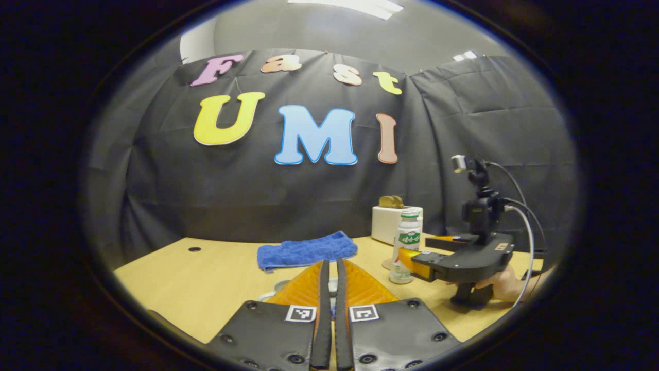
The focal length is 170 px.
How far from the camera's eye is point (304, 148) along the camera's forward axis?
69.8cm

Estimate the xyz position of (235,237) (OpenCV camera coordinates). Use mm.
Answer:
(-428, 253, 614)

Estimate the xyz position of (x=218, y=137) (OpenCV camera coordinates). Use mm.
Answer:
(-516, -265, 586)

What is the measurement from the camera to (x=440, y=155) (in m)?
0.82

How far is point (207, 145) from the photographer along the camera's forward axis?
57.1 centimetres

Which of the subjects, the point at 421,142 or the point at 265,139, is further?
the point at 421,142

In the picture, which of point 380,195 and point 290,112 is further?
point 380,195

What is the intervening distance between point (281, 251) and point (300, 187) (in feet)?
1.02

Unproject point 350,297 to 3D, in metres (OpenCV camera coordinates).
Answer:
(0.011, 0.067, 0.069)

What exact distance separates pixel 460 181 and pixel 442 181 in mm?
123

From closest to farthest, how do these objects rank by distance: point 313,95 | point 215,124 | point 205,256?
point 205,256 → point 215,124 → point 313,95

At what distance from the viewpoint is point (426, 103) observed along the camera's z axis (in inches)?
35.22

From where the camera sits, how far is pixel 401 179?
850mm

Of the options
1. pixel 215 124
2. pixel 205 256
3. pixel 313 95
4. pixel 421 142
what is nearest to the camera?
pixel 205 256

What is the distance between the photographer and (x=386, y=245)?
2.034 ft

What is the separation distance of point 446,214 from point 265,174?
983mm

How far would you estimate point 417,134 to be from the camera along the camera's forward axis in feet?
2.90

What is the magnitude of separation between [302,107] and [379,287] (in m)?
0.84

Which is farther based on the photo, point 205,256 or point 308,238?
point 308,238

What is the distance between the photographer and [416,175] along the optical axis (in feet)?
2.82

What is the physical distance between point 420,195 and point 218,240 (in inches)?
43.60

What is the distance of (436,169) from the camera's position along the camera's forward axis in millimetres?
828

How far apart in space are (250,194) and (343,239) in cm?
43.7
